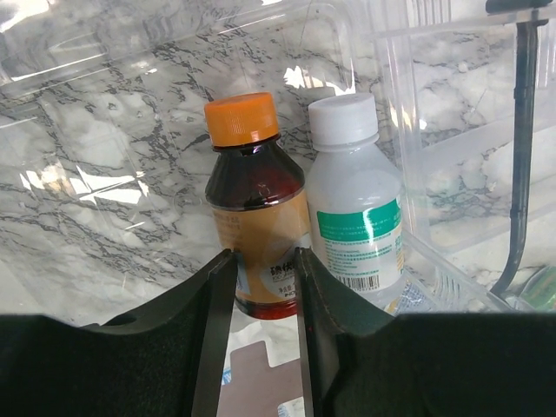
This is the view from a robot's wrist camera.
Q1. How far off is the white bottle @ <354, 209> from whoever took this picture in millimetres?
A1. 151 mm.

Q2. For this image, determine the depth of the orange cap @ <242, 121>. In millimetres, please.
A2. 127 mm.

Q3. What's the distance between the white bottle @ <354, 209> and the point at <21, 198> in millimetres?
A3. 153 mm.

